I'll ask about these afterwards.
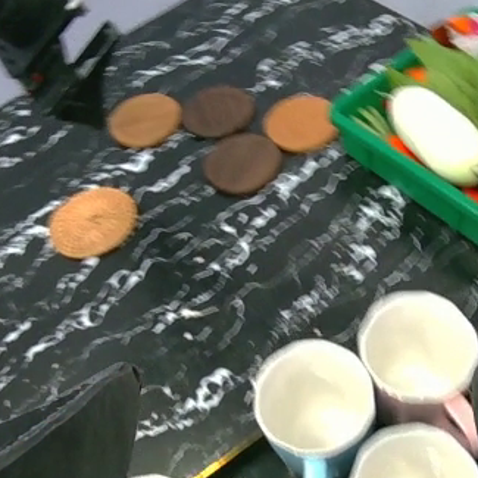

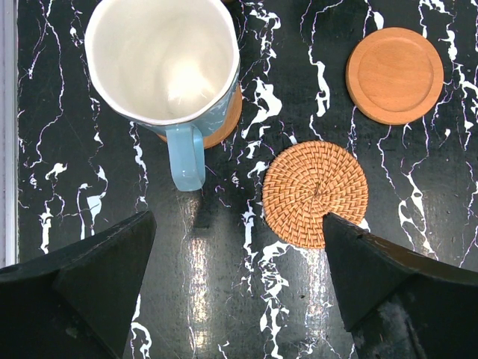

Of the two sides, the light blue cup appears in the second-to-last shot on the right.
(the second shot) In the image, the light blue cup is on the left.
